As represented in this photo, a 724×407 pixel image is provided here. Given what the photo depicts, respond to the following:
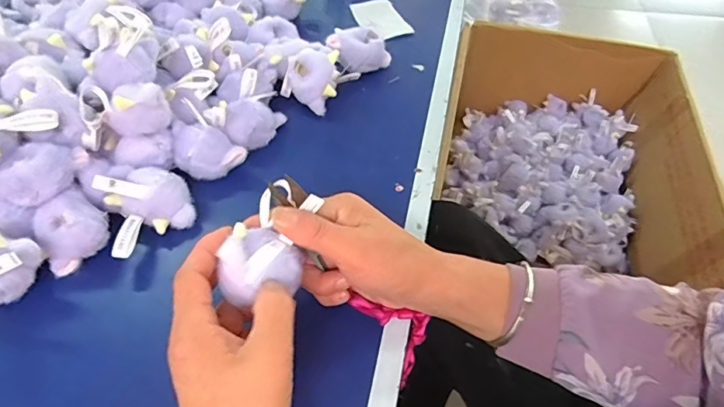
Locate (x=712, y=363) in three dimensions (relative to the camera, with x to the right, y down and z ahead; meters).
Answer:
(0.232, 0.106, 0.321)

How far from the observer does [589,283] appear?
35.9 centimetres

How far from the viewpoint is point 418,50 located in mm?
611

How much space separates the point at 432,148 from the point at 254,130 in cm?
17.8

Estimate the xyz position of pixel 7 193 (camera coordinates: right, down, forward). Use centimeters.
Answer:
(-27.8, -0.8, 38.0)

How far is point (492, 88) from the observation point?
1.24m

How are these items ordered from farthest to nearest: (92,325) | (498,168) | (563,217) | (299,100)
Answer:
(498,168) → (563,217) → (299,100) → (92,325)

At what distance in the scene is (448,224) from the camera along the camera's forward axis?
49.5cm

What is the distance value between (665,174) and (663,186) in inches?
0.93

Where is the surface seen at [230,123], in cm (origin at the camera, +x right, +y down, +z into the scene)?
(-12.7, -7.7, 46.8)

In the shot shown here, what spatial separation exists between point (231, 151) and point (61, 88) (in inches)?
5.64

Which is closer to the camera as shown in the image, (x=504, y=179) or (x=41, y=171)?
(x=41, y=171)

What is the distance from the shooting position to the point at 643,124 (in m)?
1.08

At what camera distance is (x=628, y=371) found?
1.118 feet

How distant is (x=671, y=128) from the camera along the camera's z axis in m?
0.99

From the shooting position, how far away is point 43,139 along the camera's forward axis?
1.296 ft

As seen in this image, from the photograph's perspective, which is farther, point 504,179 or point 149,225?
point 504,179

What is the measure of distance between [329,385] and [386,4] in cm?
52.2

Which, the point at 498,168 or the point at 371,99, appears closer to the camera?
the point at 371,99

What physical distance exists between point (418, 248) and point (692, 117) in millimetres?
872

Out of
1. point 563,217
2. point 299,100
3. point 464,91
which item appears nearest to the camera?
point 299,100

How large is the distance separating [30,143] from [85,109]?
5.0cm

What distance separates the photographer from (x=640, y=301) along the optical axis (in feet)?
1.15
